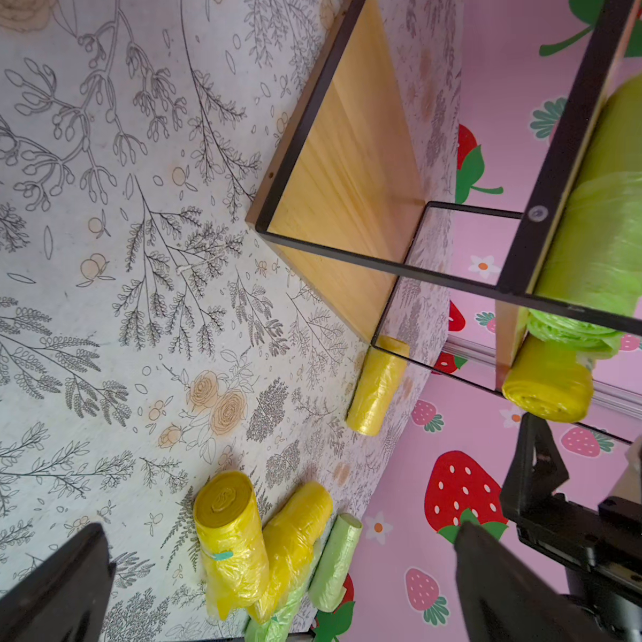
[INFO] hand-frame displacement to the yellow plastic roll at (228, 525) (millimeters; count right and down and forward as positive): [-46, 157, 120]
